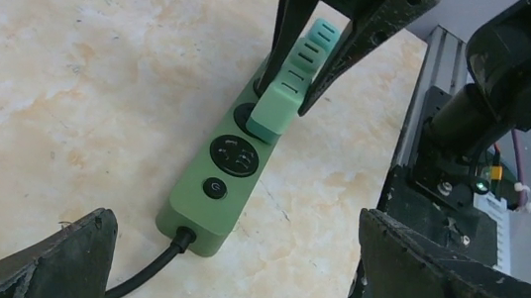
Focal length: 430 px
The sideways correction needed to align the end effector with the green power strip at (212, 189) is 1.5 cm to the left.
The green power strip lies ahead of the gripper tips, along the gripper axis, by 8.3 cm.
